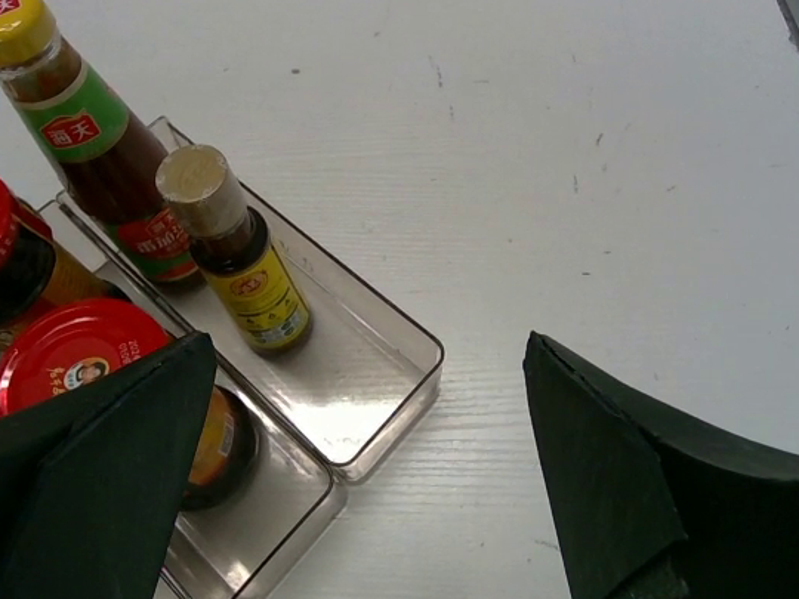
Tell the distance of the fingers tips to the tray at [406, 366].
0.195m
